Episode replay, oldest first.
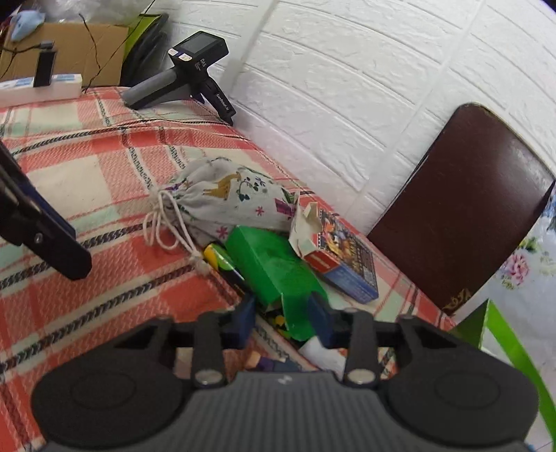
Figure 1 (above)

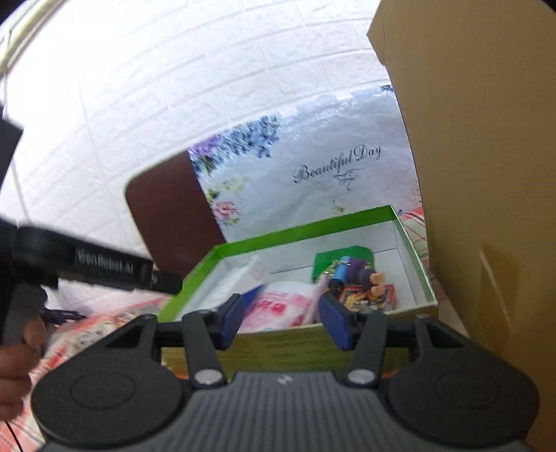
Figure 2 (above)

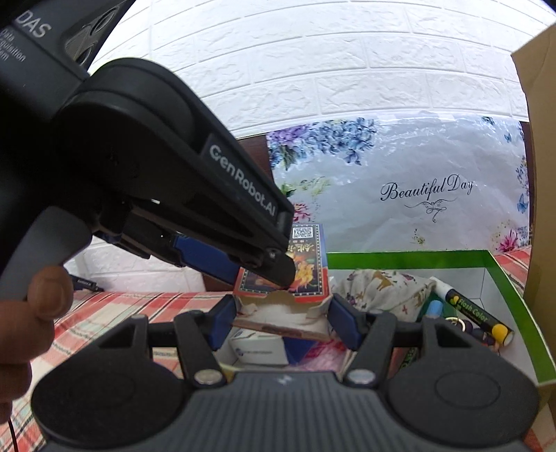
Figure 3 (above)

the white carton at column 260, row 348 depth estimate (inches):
8.1
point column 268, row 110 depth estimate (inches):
14.6
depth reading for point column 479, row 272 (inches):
9.4
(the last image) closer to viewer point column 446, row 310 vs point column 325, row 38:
point column 446, row 310
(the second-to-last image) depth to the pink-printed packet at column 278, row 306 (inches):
10.0
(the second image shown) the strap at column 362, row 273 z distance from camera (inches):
10.4
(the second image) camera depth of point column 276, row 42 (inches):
14.6
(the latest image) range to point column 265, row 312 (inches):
5.0
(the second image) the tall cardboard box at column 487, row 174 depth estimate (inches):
4.0
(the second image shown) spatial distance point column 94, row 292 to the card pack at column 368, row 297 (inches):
24.0
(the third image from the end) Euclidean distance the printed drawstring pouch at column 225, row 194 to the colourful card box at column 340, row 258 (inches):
3.9
